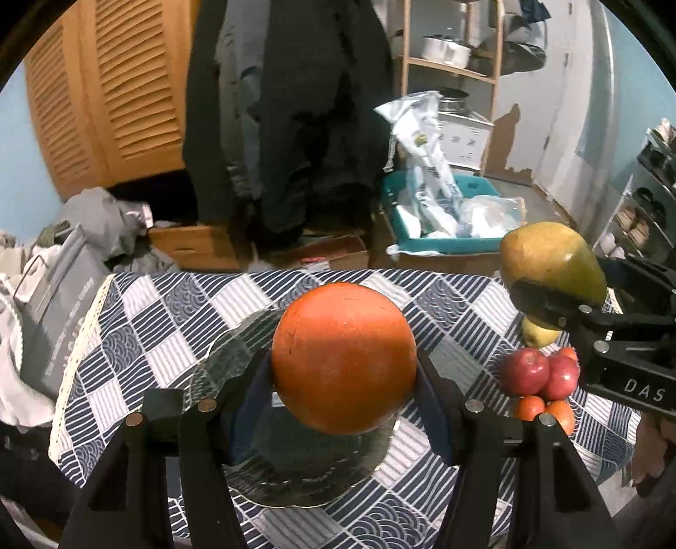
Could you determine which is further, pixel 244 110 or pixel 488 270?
pixel 488 270

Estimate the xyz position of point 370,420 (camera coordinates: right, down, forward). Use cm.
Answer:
(1.2, 5.6, 9.0)

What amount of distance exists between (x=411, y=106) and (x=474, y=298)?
15.57 inches

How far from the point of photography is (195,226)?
750 mm

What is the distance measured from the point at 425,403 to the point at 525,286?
8.2 cm

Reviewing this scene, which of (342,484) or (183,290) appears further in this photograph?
(183,290)

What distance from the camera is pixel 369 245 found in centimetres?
77.5

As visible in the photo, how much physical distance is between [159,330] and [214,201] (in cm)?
33.9

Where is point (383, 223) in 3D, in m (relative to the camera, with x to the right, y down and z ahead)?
(0.111, -0.124, 0.633)

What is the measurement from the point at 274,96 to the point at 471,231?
0.515 metres

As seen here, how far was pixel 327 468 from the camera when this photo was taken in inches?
9.49

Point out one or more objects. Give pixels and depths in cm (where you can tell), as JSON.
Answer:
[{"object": "glass plate", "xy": [296, 473]}, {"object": "table", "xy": [175, 320], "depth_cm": 37.0}]

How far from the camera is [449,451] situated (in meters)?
0.060

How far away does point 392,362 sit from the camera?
0.093 m

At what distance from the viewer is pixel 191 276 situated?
1.309 ft

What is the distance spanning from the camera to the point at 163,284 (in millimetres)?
395

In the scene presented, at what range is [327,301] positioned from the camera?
4.00 inches

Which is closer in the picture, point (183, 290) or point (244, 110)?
point (183, 290)
